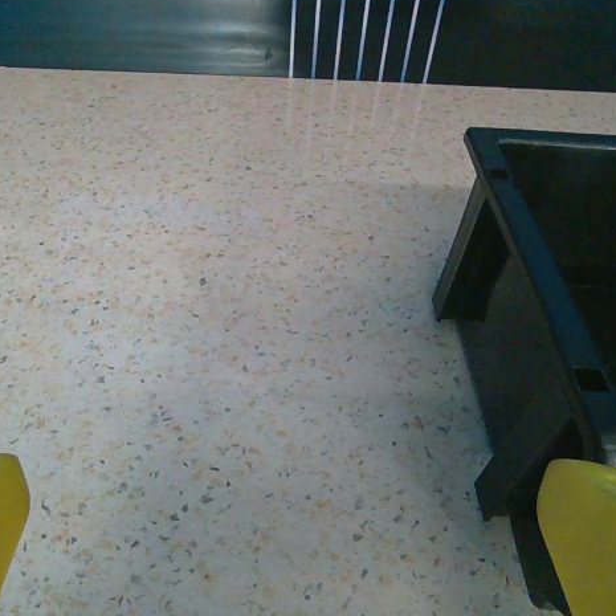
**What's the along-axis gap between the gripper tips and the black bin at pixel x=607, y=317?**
Around 15 centimetres to go.

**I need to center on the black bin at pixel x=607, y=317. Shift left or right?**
From what I can see, right.

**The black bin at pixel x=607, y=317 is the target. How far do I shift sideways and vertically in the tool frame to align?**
It's 15 centimetres to the right and 5 centimetres down.

